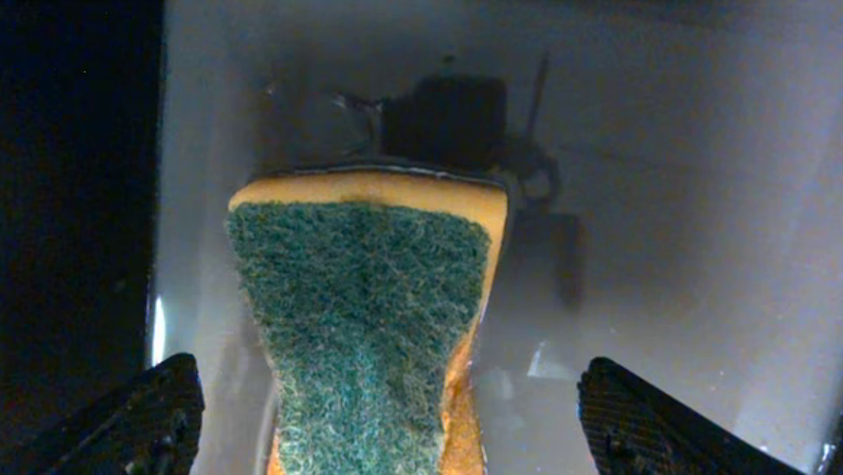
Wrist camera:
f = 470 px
how far away is the small rectangular black tray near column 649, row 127 from the camera in this shot
[A] 6.4 cm
[B] 10.6 cm
=> B
If the end effector wanted to touch the sponge, how should it shift along each of its own axes? In cm, please.
=> 0.4 cm left; 1.6 cm up; 0.0 cm forward
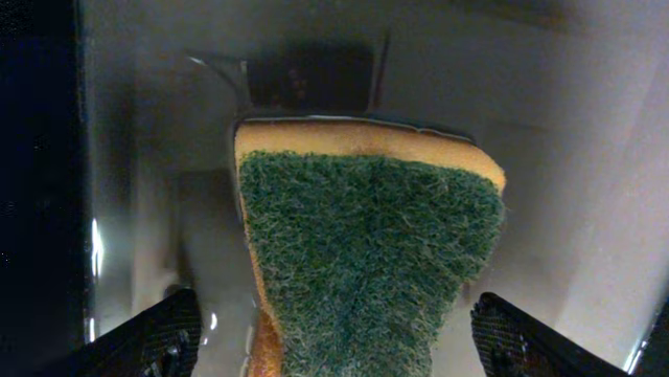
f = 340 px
how far away is the green-and-yellow sponge near column 366, row 263 from the camera in this shot
[A] 16.2 cm
[B] 8.0 cm
[C] 66.7 cm
[D] 32.9 cm
=> B
